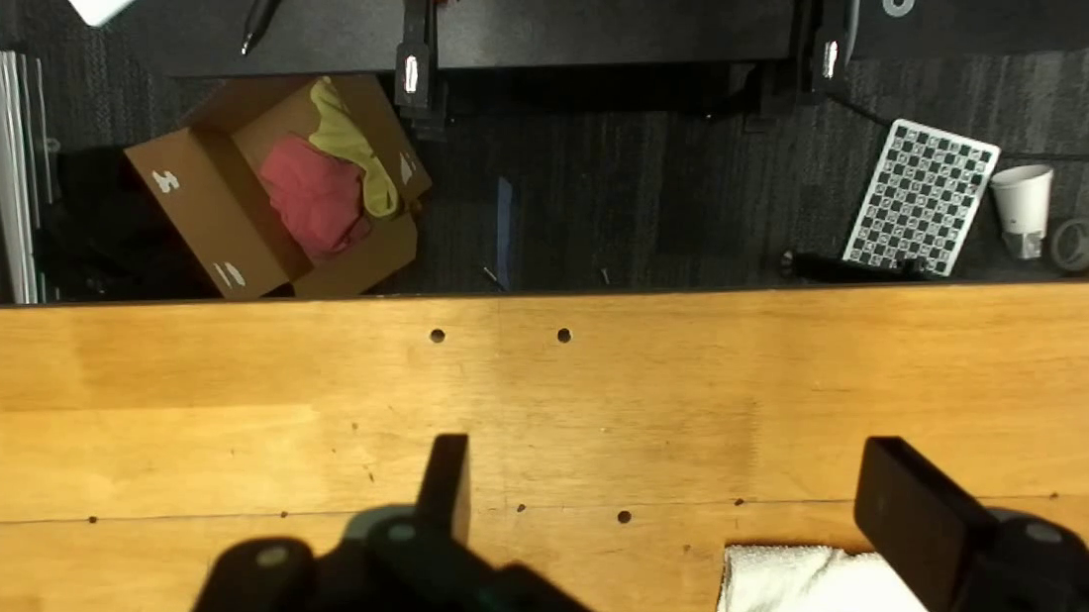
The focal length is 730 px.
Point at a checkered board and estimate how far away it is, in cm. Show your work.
Position in the image: (934, 169)
Opposite edges: (897, 268), (947, 133)
Size in pixels = √((947 − 897)² + (268 − 133)²) = 144 px
Actual size ≈ 24.0 cm
Distance from the camera = focal length × actual size / size in pixels = 730 × 24.0 / 144 = 121.7 cm
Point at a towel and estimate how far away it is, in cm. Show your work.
Position in the image: (340, 140)
Opposite edges: (310, 94), (386, 217)
Size in pixels = √((386 − 310)² + (217 − 94)²) = 145 px
Actual size ≈ 21.3 cm
Distance from the camera = focal length × actual size / size in pixels = 730 × 21.3 / 145 = 107.2 cm
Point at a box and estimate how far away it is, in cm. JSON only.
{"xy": [198, 164], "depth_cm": 103.8}
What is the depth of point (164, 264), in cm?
117.4
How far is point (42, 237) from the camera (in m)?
1.16
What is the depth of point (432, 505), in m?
0.12
